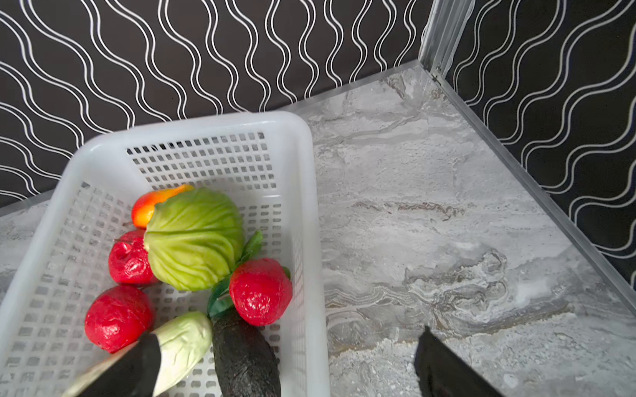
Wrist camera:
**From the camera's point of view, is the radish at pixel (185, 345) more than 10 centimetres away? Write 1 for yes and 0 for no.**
1

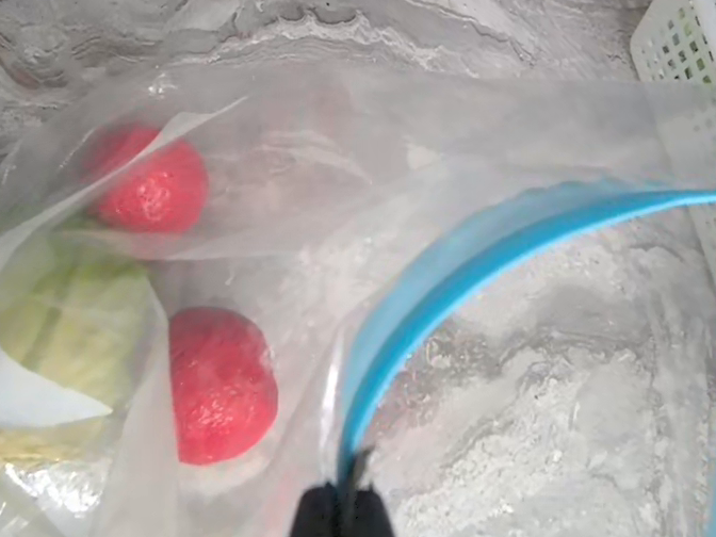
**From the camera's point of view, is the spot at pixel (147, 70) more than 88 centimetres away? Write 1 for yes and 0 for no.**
0

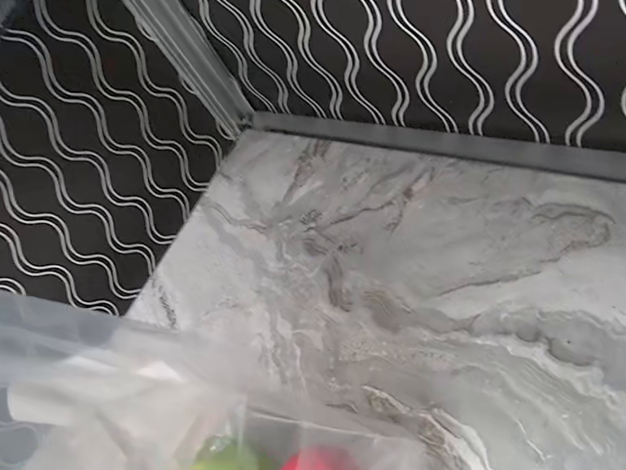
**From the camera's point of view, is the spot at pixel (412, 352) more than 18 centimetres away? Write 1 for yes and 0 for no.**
1

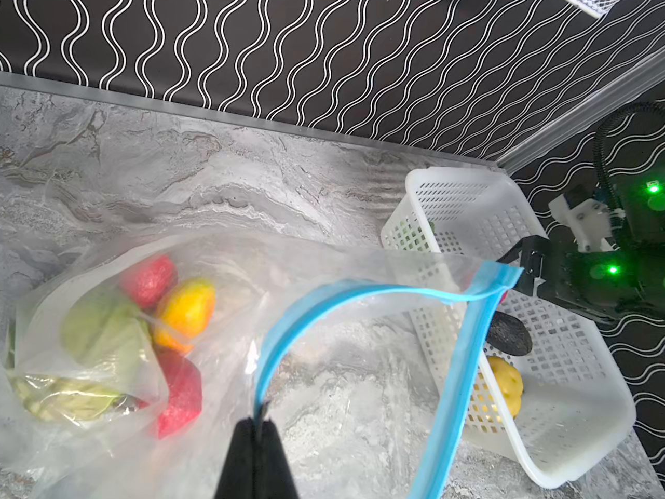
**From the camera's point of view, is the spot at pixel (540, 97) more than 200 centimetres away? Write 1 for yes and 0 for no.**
0

